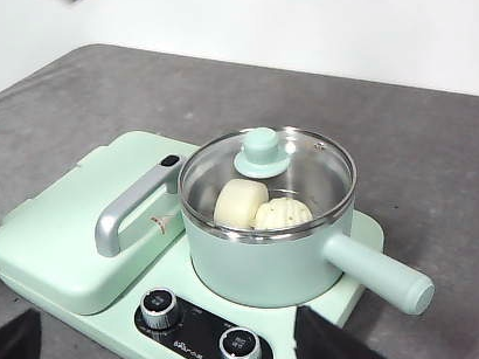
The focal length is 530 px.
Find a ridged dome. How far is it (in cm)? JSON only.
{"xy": [284, 215], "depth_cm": 46.6}
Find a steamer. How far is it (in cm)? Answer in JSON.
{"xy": [266, 241], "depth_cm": 42.3}
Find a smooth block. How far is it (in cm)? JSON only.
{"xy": [240, 204], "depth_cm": 48.9}
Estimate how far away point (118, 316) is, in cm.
49.2
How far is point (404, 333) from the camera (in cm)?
49.1
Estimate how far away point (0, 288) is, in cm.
62.9
